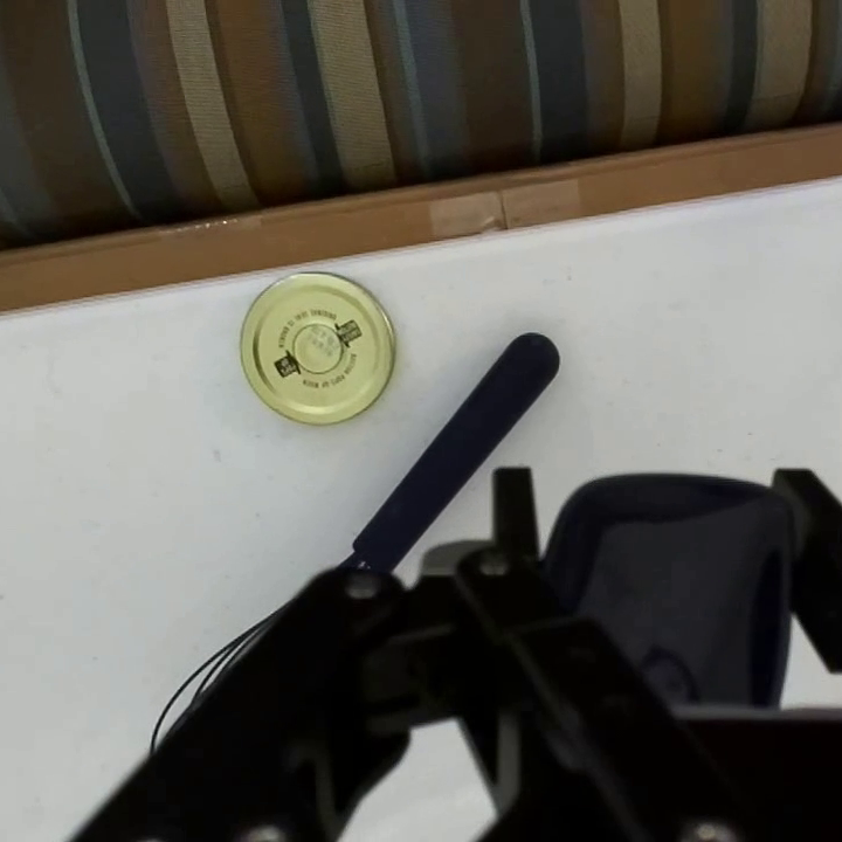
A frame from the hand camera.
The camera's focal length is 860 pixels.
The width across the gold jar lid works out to seven centimetres.
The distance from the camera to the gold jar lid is thirty-seven centimetres.
